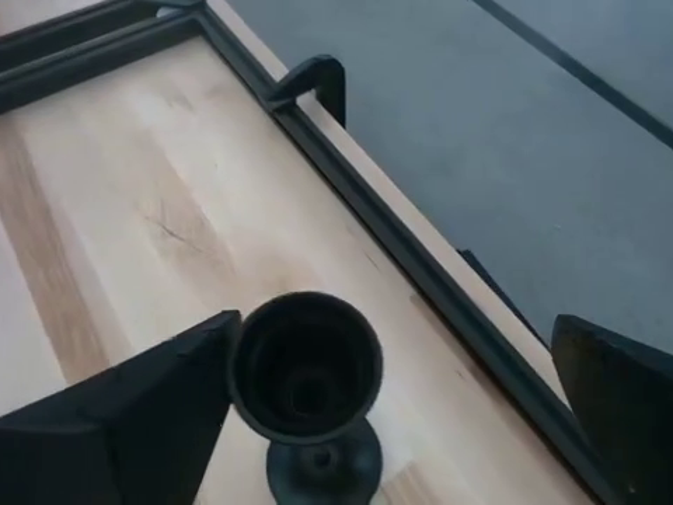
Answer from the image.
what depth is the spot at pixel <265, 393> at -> ~10.9 centimeters
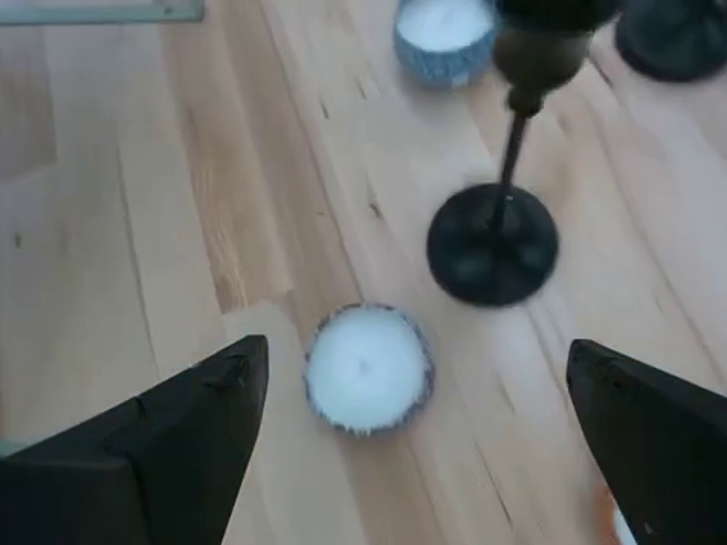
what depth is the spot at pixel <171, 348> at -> ~27.4 centimeters
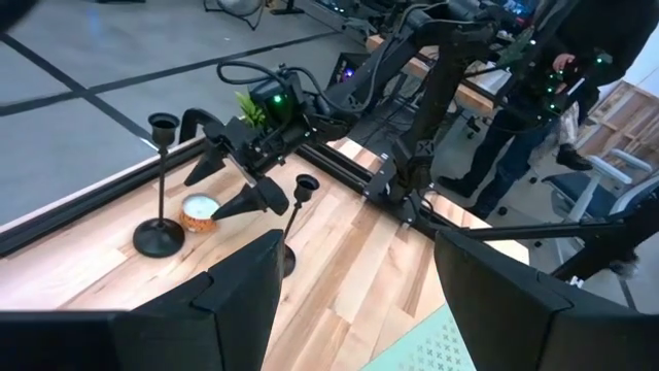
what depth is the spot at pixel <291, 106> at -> ~49.4 centimeters
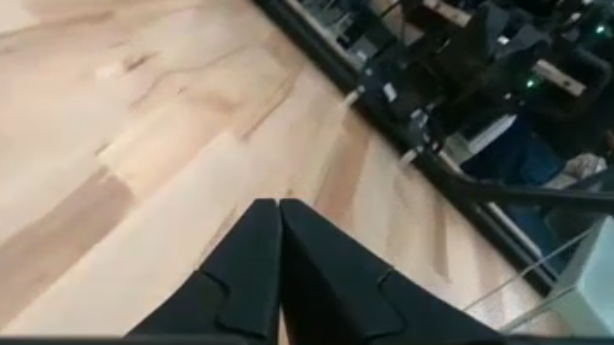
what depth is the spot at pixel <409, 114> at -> ~78.4 centimeters
